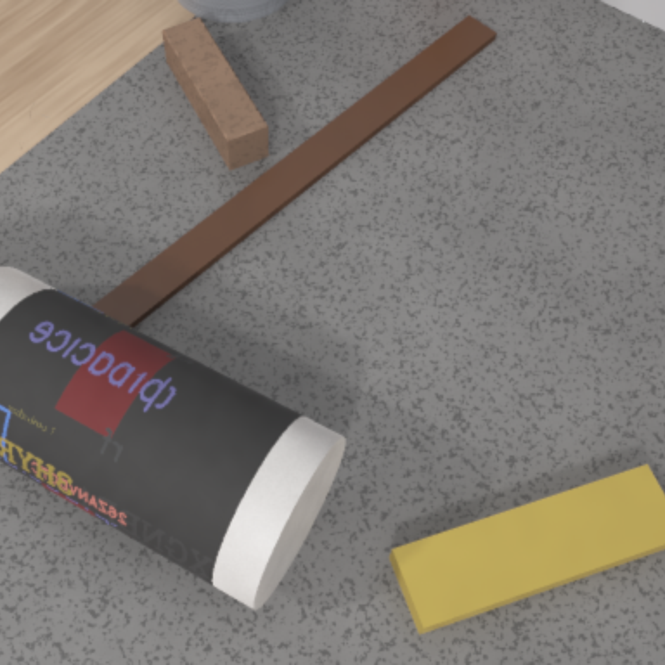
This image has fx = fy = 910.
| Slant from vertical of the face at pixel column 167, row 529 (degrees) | 31 |
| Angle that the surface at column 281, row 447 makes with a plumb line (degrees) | 72 |
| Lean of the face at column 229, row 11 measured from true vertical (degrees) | 12 |
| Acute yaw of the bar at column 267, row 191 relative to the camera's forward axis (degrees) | 39 |
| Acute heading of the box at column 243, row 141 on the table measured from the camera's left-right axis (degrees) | 63 |
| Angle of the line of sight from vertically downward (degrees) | 29 |
